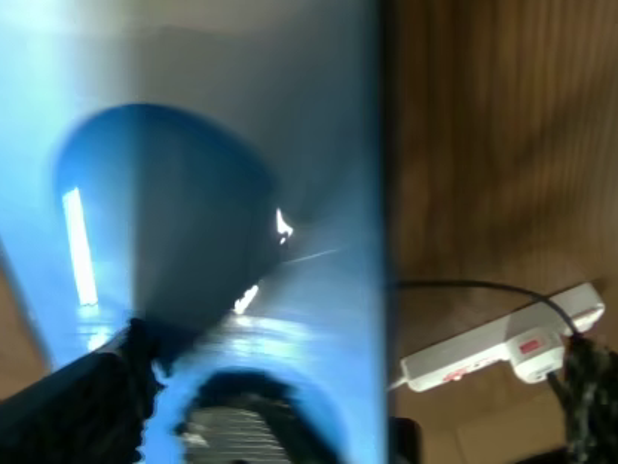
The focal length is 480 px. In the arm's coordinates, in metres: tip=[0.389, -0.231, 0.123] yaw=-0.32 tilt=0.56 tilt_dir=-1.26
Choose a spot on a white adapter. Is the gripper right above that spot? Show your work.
White adapter: at (519, 338)
Where the gripper would land: (237, 23)
Error right in the image ≈ 0.192 m
Error up in the image ≈ -0.338 m
Image right, in the arm's axes = (cos(yaw), sin(yaw)) = (cos(-0.32), sin(-0.32)) = (0.949, -0.315)
Image up, in the arm's axes = (-sin(yaw), cos(yaw)) = (0.315, 0.949)
Move = error right × image right + error up × image up = 0.192 × (0.949, -0.315) + (-0.338) × (0.315, 0.949) = (0.076, -0.381) m
Goal = tip + move = (0.389, -0.231) + (0.076, -0.381) = (0.465, -0.612) m
Distance to move = √(0.076² + (-0.381)²) = 0.389 m
Lined up (within 0.02 m)? 0.389 ≥ 0.02, so no
